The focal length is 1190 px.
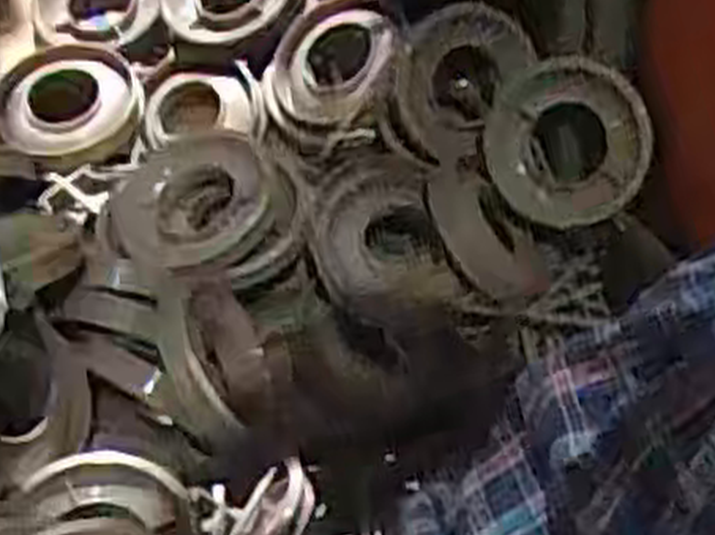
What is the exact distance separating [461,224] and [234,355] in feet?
0.675

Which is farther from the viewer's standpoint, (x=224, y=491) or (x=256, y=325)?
(x=256, y=325)

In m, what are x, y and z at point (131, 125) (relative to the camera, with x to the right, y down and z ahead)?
(-0.199, -0.125, 1.050)

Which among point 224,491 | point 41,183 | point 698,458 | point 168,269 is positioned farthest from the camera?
point 41,183

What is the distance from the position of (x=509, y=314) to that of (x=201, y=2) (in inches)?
17.32

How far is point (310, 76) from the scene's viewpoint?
1051mm

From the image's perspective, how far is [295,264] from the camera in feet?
3.037

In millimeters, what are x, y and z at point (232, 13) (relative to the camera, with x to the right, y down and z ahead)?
(-118, -241, 1125)

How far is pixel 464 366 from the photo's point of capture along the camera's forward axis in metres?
0.948

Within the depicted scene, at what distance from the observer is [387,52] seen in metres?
1.013

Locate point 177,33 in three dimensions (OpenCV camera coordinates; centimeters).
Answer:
(-17.0, -22.0, 112.2)

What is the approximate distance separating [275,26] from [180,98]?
0.111 metres

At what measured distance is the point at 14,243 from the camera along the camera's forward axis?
795 mm

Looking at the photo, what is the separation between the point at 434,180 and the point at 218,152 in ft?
0.583

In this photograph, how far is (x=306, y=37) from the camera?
1059 mm

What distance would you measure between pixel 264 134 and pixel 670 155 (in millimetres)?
349

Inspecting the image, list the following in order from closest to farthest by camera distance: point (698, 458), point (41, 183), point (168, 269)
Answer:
point (698, 458) → point (168, 269) → point (41, 183)

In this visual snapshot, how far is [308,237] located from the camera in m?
0.931

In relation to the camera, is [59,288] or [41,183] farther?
[41,183]

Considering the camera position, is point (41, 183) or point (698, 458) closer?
point (698, 458)

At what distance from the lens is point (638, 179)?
0.948 m

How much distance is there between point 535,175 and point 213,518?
36.1 cm

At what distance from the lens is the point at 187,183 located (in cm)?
94.1
